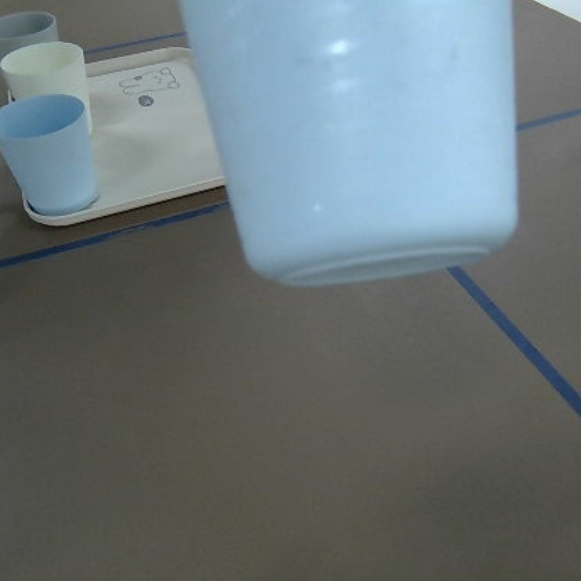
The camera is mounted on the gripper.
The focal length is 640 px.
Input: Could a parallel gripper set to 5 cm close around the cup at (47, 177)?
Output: no
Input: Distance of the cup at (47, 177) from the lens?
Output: Its depth is about 51.8 cm.
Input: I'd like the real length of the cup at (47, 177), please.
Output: I'd guess 10.0 cm.
